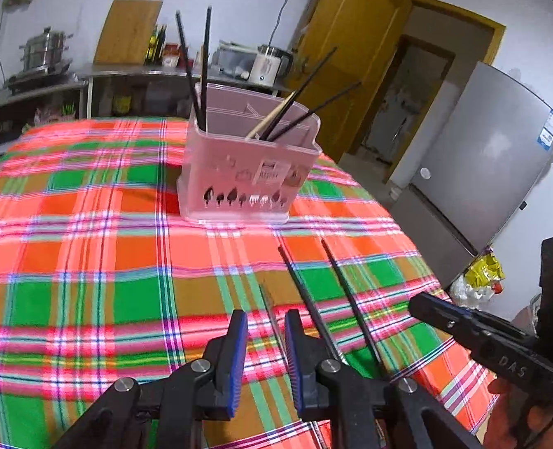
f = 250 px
Query: which is nearer, the spot at [370, 169] or the plaid tablecloth located at [65, 252]
Format: JSON
Result: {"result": "plaid tablecloth located at [65, 252]"}
Query: which is nearer, the silvery chopstick located at [275, 327] or the spot at [190, 59]
Format: JSON
Result: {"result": "silvery chopstick located at [275, 327]"}
Query: which is nearer, the spot at [255, 232] or the spot at [153, 112]
Format: JSON
Result: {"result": "spot at [255, 232]"}
Query: which is nearer, the spot at [176, 431] or the spot at [87, 218]
Format: JSON
Result: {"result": "spot at [176, 431]"}
Query: depth of the spot at [93, 193]
Measure in inches. Format: JSON
Result: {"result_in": 9.9}
Query: What's the as-the-crow-flies distance from the silvery chopstick located at [275, 327] to the plaid tablecloth located at [65, 252] (inches)? Format: JSON
Result: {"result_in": 8.7}
